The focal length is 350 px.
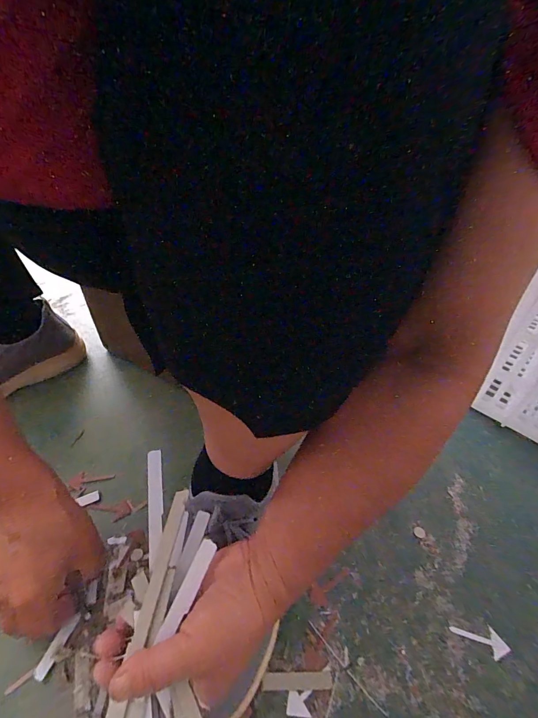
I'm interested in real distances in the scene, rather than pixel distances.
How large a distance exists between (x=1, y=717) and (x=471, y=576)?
0.41m

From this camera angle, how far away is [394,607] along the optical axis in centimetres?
31.8

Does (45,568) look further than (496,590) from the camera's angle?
No

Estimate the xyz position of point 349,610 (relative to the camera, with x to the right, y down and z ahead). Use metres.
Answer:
(0.073, 0.229, 0.315)

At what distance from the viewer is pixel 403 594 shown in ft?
1.07

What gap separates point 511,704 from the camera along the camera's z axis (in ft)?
0.89

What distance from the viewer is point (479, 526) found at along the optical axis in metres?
0.38

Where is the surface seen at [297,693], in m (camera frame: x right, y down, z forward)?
(0.022, 0.261, 0.270)

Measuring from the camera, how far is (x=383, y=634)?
0.30 m

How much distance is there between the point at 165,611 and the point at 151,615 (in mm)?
10

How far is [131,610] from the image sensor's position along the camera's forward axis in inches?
9.57

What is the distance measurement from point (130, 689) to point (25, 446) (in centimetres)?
18.2

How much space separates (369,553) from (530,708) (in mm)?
150

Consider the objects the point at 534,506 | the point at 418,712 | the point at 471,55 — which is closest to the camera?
the point at 471,55

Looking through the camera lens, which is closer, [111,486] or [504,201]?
[504,201]

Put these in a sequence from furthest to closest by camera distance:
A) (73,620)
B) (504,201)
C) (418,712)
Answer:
(73,620) → (418,712) → (504,201)

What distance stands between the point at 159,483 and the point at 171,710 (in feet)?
0.49

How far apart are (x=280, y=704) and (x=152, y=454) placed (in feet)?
0.73

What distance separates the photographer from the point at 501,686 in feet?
0.92

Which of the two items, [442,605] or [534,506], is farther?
[534,506]

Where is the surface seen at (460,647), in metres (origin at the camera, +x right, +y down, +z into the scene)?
(0.165, 0.248, 0.298)

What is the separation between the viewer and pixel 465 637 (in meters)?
0.30

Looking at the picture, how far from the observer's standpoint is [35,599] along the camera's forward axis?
258 millimetres
